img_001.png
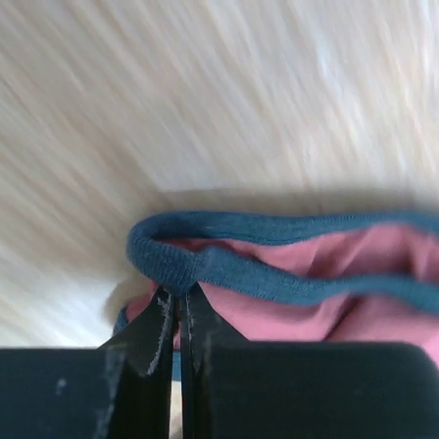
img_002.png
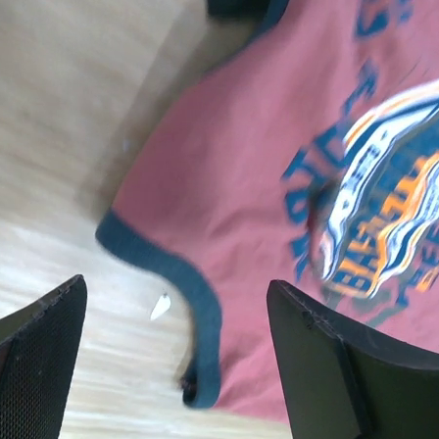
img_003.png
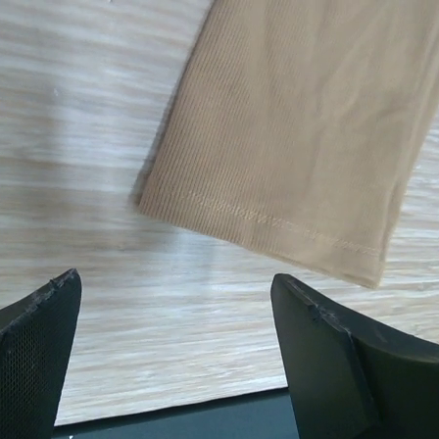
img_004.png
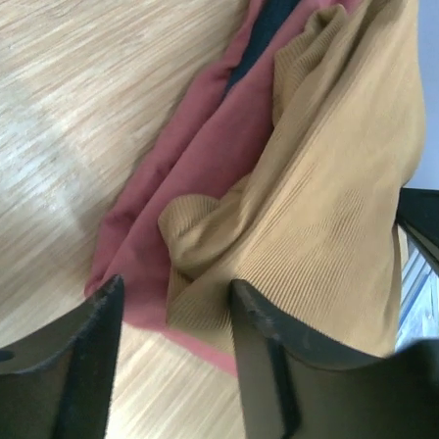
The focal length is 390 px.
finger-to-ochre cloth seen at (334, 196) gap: 7.6 centimetres
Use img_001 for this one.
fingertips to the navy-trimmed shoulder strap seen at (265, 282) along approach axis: 0.5 centimetres
